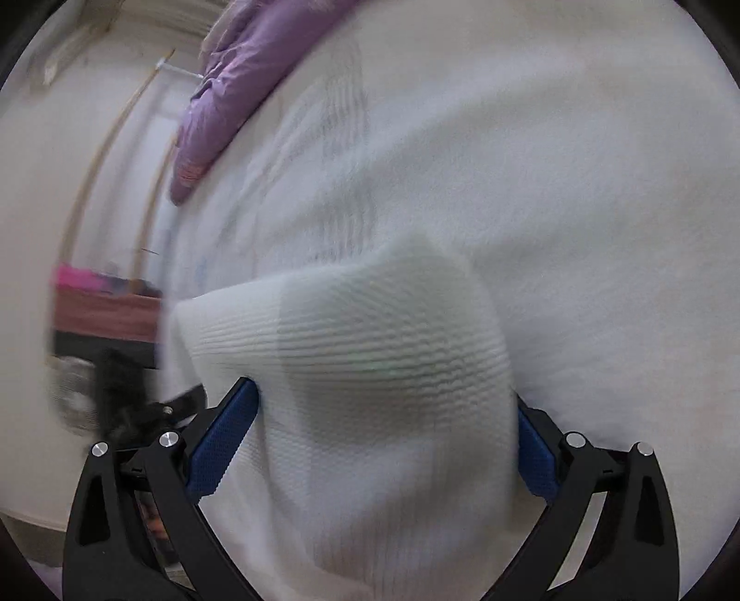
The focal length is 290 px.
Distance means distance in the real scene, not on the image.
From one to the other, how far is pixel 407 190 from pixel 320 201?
0.270ft

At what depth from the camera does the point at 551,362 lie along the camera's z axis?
0.308 ft

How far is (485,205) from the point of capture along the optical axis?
121mm

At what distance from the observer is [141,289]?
1125 mm

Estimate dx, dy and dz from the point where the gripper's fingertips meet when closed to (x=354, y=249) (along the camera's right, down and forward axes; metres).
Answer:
(-0.010, -0.071, 0.046)

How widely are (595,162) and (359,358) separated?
127mm

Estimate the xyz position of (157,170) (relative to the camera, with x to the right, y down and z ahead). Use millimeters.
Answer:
(-1374, -874, 1329)

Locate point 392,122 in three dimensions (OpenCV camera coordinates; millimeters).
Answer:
(15, -126, 168)

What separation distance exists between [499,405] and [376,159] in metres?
0.16

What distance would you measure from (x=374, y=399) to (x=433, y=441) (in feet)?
0.07

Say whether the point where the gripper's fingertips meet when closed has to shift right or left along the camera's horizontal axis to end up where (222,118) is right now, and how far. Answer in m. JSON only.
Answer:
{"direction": "left", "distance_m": 0.248}

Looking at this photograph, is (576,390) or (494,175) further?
(494,175)

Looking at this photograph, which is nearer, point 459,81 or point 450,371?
point 450,371

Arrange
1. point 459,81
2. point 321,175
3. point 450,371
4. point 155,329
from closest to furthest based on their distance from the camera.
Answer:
point 450,371 → point 459,81 → point 321,175 → point 155,329

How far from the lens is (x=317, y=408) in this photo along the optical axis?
0.10m

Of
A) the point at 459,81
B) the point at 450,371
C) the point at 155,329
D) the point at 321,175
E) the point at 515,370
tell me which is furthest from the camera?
the point at 155,329

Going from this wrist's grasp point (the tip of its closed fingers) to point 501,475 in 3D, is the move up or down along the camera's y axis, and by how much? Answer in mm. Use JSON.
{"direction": "down", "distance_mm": 22}

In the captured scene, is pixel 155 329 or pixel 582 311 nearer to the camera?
pixel 582 311

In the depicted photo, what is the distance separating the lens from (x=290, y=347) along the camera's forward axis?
0.309 ft

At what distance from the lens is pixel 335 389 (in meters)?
0.09

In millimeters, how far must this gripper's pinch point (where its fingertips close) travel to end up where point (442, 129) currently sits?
145

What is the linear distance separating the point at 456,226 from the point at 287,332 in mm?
91

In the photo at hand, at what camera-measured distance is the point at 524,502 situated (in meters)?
0.08

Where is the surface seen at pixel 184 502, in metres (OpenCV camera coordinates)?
(-0.040, 0.042, 0.041)

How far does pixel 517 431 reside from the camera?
8.2 centimetres

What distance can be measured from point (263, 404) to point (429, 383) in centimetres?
7.1

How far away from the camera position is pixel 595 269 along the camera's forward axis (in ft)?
0.28
